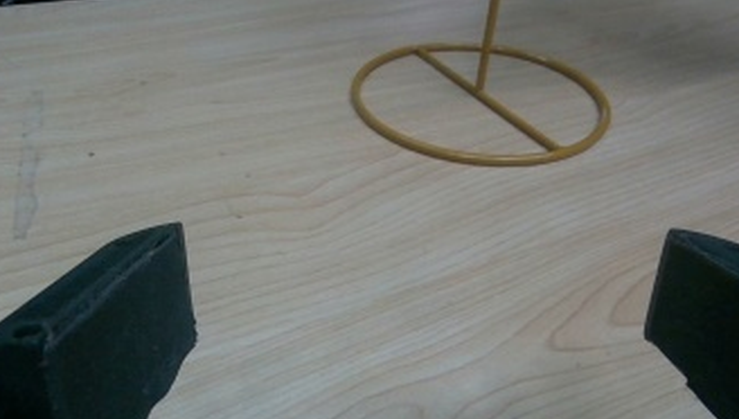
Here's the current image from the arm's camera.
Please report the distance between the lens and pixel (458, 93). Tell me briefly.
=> The camera's distance to pixel (458, 93) comes out to 32.3cm.
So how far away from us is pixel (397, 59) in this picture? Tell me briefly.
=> The estimated depth of pixel (397, 59) from the camera is 36.5cm.
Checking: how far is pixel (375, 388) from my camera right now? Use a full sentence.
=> Relative to the camera, pixel (375, 388) sits at a depth of 15.6cm.
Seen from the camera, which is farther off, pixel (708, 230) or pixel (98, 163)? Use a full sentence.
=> Ranking pixel (708, 230) and pixel (98, 163) by depth, the farther comes out as pixel (98, 163).
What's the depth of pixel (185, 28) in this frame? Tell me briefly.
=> The distance from the camera to pixel (185, 28) is 40.8cm.
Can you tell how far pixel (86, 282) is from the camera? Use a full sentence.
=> Seen from the camera, pixel (86, 282) lies at a depth of 6.9cm.
